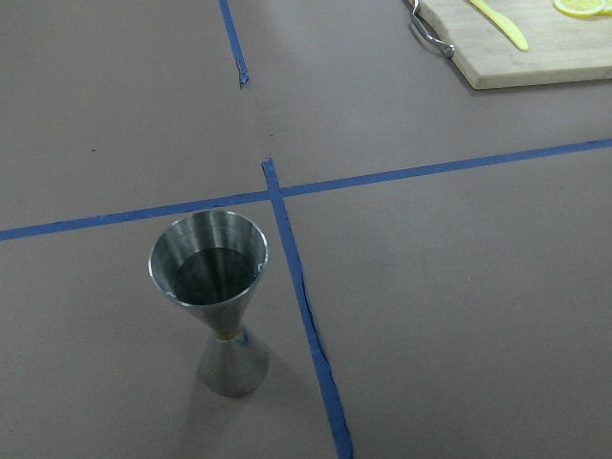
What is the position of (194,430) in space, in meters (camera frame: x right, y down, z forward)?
(-0.063, 0.111, 0.248)

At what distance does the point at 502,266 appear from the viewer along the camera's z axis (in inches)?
12.81

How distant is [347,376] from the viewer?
0.271 m

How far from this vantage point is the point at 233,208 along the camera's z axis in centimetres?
34.9

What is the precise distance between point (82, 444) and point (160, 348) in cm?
6.4

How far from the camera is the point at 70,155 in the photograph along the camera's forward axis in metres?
0.379

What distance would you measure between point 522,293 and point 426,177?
0.400 feet

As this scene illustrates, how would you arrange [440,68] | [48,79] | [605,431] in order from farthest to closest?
[440,68]
[48,79]
[605,431]

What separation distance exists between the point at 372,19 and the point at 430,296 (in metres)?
0.384

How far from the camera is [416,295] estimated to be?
1.008 ft

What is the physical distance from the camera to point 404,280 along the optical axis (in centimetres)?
31.5

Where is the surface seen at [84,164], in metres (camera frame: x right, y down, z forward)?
(-0.186, -0.056, 0.372)

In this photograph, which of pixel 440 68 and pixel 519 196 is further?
pixel 440 68

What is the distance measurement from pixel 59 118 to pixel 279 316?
0.287 metres

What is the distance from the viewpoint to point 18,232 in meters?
0.327

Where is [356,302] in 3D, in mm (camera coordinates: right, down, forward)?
(34, 48, 302)

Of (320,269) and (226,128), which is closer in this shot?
(320,269)

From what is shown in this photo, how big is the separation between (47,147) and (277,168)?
0.200 metres

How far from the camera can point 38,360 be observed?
269 millimetres

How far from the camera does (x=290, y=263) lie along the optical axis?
1.051 ft

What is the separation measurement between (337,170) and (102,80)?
0.259 metres

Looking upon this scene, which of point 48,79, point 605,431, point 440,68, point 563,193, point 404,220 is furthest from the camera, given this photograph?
point 440,68

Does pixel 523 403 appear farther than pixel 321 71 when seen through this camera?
No
